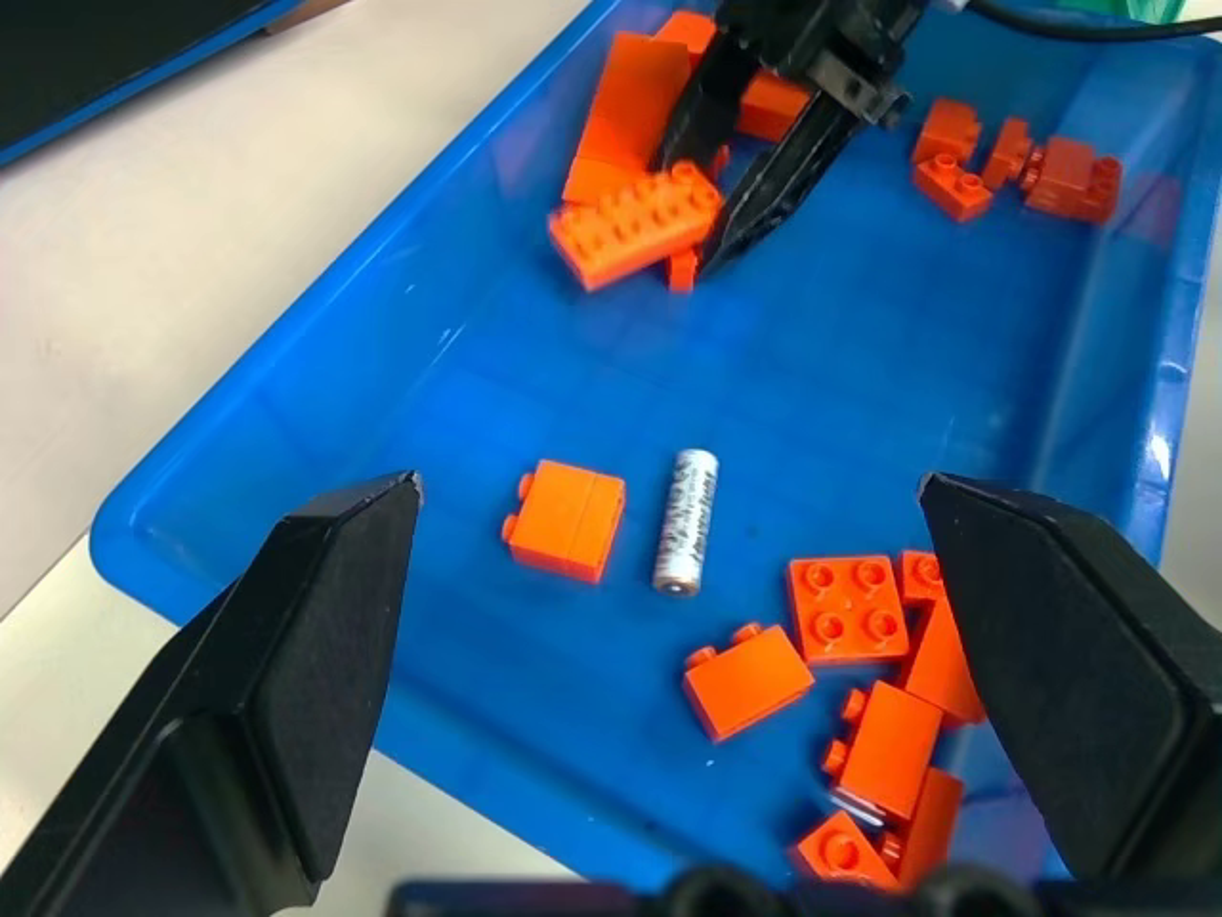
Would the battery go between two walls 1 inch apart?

yes

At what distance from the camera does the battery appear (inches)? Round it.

~9 inches

